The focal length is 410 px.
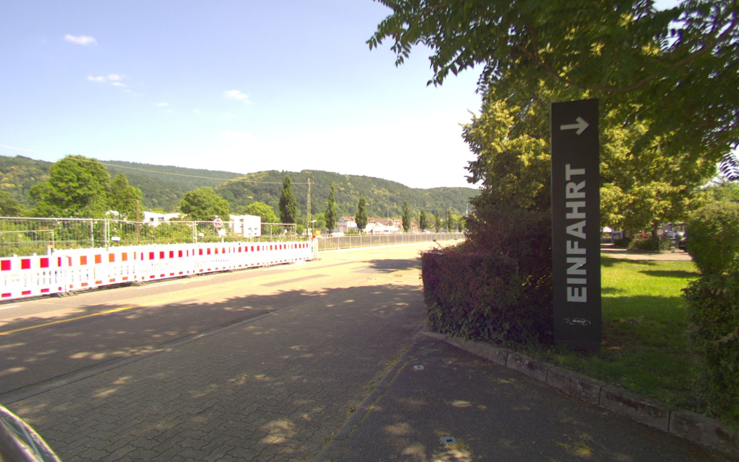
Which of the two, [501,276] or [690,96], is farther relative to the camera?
[501,276]

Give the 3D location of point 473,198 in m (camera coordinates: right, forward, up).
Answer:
(4.32, 17.39, 1.34)

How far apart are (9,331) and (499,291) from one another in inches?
303

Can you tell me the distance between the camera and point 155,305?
29.3ft

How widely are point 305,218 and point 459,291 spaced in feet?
182

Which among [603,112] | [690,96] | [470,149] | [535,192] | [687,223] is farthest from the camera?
[470,149]

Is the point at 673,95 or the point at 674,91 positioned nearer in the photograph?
the point at 674,91

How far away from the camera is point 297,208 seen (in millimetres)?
33821

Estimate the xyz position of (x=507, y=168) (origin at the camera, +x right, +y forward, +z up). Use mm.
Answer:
(6002, 18183, 2635)

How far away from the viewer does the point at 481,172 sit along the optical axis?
57.3 feet

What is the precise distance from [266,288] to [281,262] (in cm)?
804

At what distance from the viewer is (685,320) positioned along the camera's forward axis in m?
6.17

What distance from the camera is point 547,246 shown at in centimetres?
583

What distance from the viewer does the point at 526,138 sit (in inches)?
591

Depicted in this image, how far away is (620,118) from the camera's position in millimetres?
3786

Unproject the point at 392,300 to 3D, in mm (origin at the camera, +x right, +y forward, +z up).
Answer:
(509, 9146, -1497)

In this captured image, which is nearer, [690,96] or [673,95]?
[690,96]

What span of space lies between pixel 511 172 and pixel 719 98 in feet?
45.2

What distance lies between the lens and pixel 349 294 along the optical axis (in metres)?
10.1

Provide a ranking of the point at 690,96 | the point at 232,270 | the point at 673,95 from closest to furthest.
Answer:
1. the point at 690,96
2. the point at 673,95
3. the point at 232,270

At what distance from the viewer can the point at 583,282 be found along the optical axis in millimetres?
4825

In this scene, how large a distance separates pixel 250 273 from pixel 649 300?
1295cm

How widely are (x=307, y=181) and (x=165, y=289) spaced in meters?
49.3
